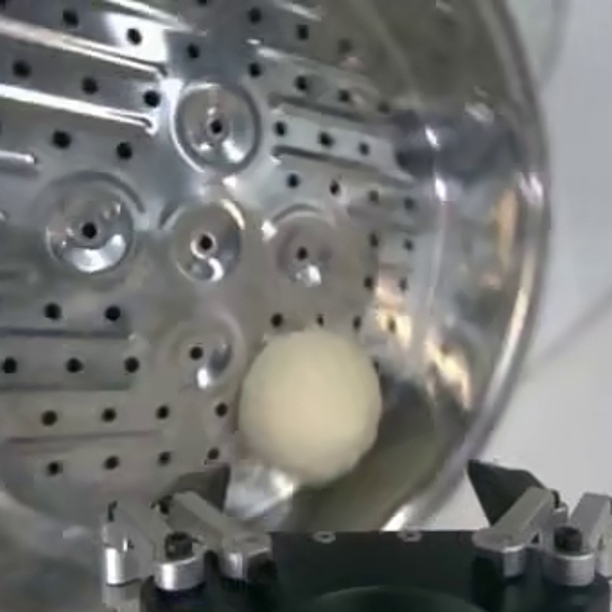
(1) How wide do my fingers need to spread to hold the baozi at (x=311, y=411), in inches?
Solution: About 3 inches across.
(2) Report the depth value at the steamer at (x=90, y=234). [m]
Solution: Maybe 0.25 metres.
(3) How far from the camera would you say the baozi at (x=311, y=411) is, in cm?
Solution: Roughly 28 centimetres.
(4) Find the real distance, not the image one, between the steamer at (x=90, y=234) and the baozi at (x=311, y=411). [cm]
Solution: 13 centimetres or so.
